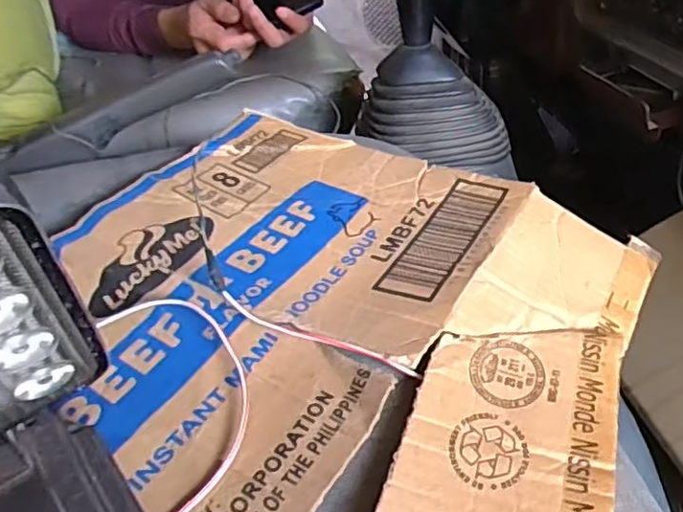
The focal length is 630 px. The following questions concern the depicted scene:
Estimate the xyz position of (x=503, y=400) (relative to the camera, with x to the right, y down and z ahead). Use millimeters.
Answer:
(92, 81, 348)

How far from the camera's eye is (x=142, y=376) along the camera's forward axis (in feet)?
1.320

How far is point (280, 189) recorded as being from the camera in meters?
0.513

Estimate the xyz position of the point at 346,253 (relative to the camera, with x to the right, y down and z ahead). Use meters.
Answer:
(0.006, -0.003, 0.452)

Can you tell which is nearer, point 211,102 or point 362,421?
point 362,421

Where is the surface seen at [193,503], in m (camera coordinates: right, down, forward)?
(-0.068, 0.120, 0.340)

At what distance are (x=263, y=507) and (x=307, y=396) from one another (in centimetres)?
6.0

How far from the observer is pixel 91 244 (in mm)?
462

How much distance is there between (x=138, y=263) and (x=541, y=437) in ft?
0.924

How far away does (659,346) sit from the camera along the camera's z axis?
563 millimetres

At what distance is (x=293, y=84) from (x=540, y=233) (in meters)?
0.405

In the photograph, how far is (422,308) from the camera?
1.282 feet

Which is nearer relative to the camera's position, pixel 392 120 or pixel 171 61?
pixel 392 120

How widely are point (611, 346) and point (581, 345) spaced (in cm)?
1.8

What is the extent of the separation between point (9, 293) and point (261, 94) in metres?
0.577

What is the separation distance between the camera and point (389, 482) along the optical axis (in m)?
0.316

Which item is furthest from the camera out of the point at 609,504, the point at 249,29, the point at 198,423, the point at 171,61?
the point at 171,61

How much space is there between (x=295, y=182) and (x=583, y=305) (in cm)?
24.7

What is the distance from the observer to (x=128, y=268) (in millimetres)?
450

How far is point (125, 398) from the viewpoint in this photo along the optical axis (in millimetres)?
395

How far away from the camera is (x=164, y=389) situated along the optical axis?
0.395 metres

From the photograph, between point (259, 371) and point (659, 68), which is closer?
point (259, 371)

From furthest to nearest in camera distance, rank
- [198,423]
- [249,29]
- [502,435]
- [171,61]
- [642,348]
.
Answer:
[171,61], [249,29], [642,348], [198,423], [502,435]
